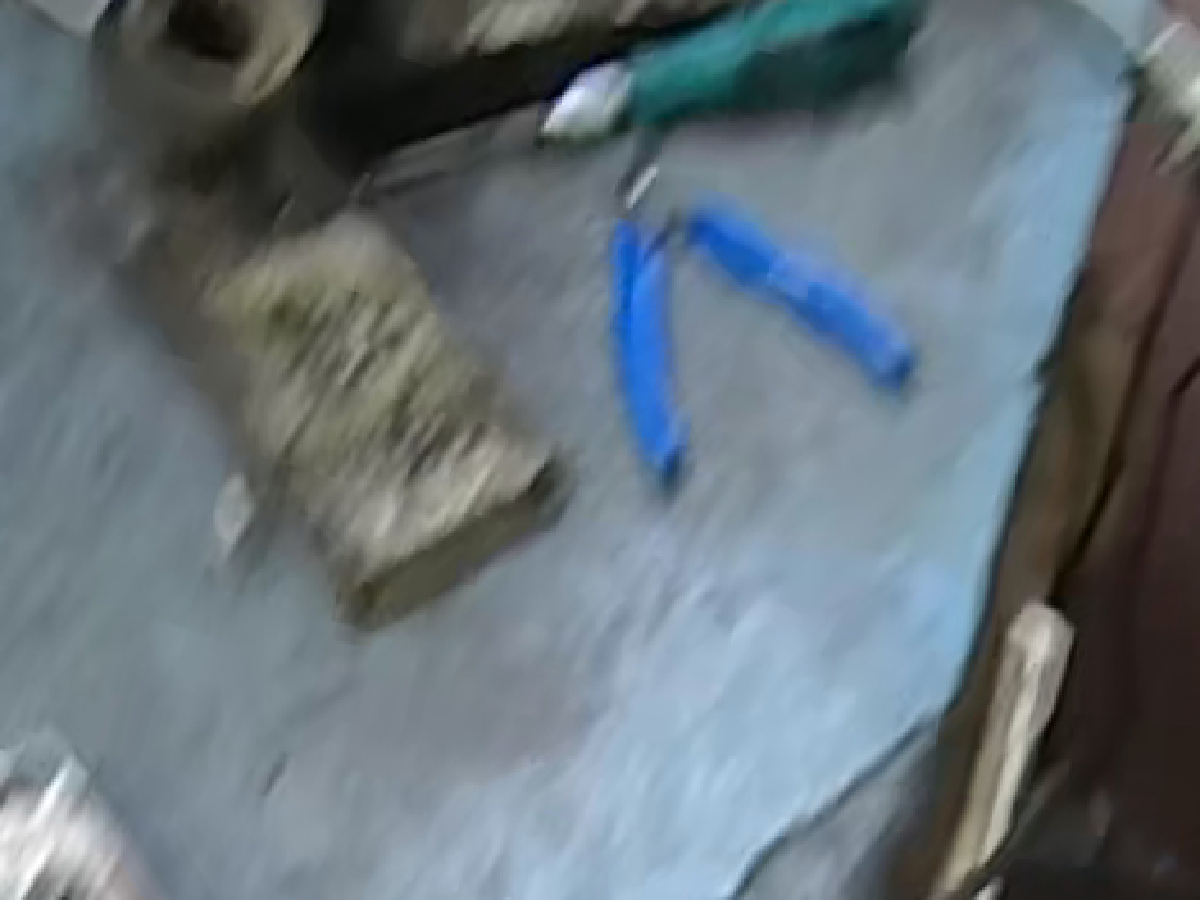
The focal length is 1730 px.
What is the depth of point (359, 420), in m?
0.480
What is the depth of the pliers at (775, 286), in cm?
51.6
